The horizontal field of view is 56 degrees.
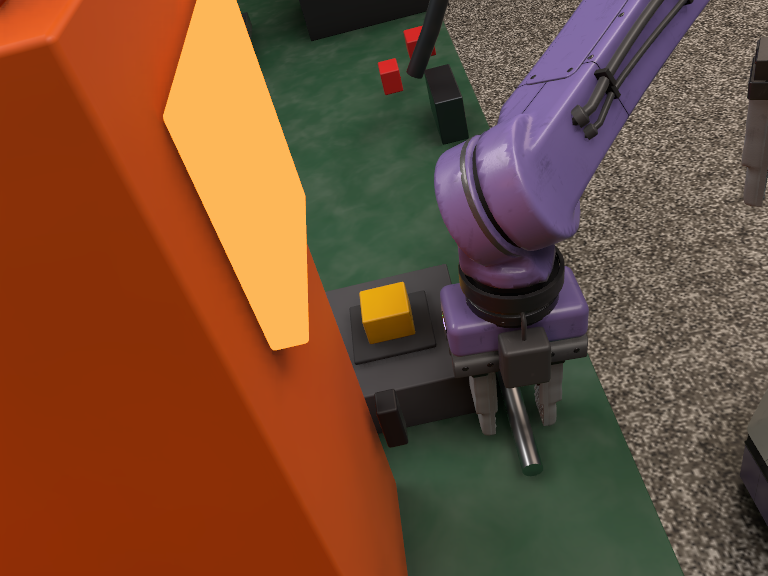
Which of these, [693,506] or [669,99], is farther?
[669,99]

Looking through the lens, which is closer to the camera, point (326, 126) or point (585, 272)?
point (326, 126)

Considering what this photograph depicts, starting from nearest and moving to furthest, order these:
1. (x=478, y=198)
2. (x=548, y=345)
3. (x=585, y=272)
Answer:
1. (x=478, y=198)
2. (x=548, y=345)
3. (x=585, y=272)

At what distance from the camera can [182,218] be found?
0.204 metres

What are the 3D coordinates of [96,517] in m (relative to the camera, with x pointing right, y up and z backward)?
(-0.102, -0.082, -0.258)

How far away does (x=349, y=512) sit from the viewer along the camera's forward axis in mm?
349

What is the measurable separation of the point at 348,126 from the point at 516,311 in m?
0.622

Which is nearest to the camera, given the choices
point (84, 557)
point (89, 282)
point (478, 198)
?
point (89, 282)

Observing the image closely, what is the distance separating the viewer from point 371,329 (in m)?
0.598

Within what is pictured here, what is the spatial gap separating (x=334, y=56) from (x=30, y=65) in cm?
111.1

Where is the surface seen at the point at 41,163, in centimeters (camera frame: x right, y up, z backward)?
(-7.9, 2.9, -16.7)

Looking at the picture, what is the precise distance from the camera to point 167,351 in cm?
20.9

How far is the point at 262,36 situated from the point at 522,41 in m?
2.012

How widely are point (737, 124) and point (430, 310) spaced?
207.6 cm

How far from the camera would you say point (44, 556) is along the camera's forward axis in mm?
271

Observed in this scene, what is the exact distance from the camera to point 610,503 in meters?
0.518

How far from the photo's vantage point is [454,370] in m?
0.509

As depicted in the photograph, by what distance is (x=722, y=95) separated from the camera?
2.456m

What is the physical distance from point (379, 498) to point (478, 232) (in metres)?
0.180

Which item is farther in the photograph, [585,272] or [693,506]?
[585,272]

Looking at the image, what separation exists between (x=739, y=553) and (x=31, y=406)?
1.425 meters

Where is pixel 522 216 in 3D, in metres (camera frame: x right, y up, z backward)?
(0.077, 0.040, -0.404)

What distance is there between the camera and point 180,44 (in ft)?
0.800
